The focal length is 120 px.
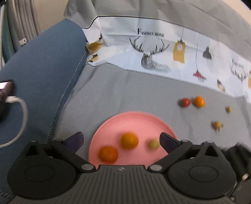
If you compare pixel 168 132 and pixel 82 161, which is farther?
pixel 168 132

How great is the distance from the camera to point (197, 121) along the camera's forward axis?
0.304m

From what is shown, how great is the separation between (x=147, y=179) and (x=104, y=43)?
535 millimetres

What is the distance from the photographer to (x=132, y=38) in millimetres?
470

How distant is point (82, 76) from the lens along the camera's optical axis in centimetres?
36.5

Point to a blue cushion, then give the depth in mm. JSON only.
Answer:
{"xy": [39, 70], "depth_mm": 192}

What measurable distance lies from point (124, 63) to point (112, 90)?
149mm

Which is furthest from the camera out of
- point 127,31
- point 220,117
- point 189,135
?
point 127,31

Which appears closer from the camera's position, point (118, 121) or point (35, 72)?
point (35, 72)

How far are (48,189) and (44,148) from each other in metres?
0.053

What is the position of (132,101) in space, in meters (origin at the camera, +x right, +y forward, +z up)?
(0.029, 0.329, 0.009)

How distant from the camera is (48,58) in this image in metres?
0.221

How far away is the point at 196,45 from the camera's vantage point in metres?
0.437

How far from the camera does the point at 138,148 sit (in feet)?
0.799

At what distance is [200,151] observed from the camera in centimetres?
7.0

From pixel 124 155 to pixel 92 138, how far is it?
0.076 m

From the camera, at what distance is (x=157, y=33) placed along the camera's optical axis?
0.431 meters

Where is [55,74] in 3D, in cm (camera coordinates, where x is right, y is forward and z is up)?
(-15.8, 23.7, 7.4)
